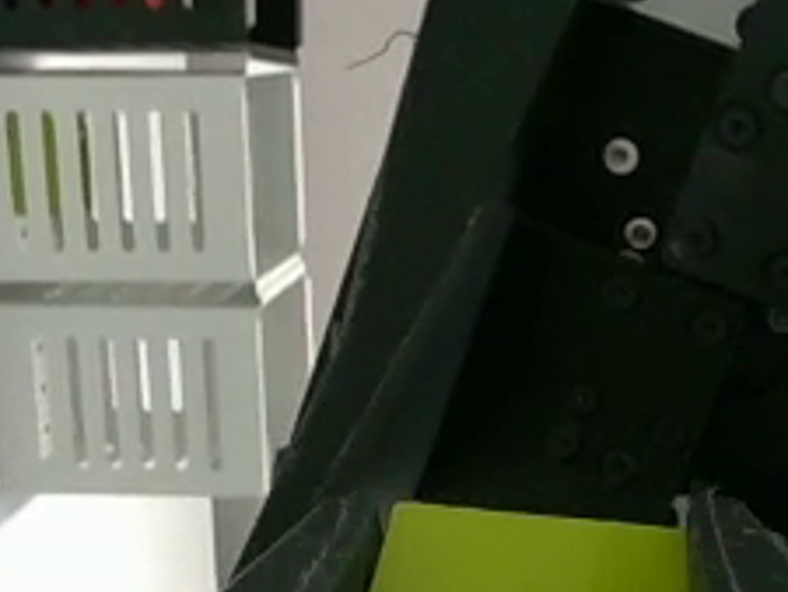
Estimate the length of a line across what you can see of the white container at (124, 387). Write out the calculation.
Actual size ≈ 7.8 cm
Edge pixels: (145, 290), (157, 493)
Apparent size = √((157 - 145)² + (493 - 290)²) = 203 px
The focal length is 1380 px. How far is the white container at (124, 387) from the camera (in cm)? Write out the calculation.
Distance = focal length × actual size / apparent size = 1380 × 7.8 / 203 = 53.0 cm
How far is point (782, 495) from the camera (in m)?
0.21
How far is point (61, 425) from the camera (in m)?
0.52
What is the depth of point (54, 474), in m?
0.53
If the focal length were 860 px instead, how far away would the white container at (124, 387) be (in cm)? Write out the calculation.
Distance = focal length × actual size / apparent size = 860 × 7.8 / 203 = 33.0 cm
